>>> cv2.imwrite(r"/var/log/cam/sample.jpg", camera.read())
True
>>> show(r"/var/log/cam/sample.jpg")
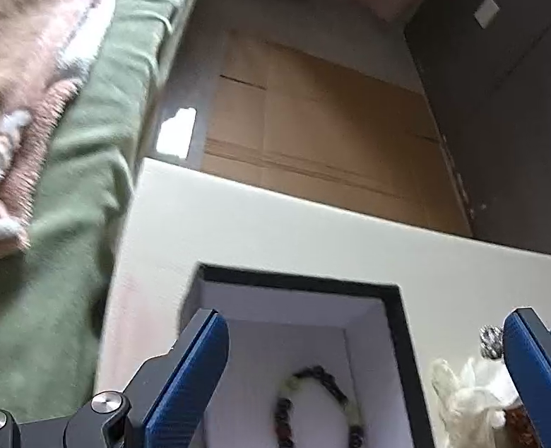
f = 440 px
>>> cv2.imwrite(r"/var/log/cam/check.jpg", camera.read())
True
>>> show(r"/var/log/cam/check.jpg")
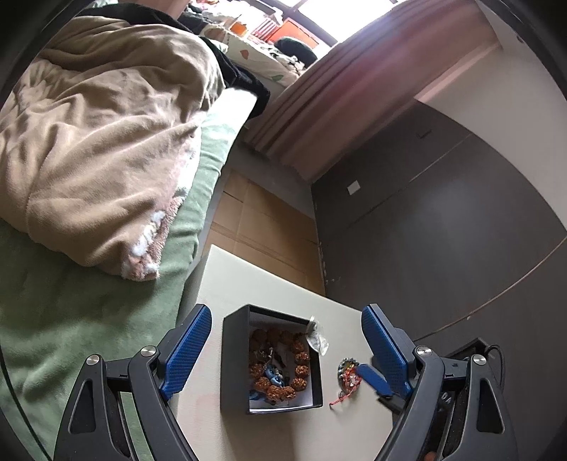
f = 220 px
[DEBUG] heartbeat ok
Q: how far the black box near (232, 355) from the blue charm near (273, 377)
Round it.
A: 6 centimetres
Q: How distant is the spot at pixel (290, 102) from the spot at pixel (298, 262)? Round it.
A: 100 centimetres
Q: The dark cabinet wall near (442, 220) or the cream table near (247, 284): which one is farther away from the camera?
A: the dark cabinet wall
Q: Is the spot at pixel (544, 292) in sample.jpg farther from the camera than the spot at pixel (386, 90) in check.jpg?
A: no
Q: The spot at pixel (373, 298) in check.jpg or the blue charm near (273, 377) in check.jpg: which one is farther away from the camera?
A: the spot at pixel (373, 298) in check.jpg
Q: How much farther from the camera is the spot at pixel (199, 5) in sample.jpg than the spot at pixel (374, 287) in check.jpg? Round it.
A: 26 centimetres
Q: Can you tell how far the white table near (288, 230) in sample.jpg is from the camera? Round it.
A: 29 centimetres
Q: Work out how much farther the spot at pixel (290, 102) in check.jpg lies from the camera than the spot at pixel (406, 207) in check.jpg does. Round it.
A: 22 centimetres
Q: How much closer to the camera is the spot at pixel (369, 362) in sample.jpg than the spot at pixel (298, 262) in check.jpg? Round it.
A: 93 centimetres
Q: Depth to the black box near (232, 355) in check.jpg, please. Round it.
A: 20 centimetres
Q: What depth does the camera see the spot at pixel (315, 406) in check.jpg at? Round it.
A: 20 centimetres
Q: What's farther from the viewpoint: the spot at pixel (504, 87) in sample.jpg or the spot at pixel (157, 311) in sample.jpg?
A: the spot at pixel (504, 87) in sample.jpg
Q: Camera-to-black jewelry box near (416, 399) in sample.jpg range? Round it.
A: 19 centimetres
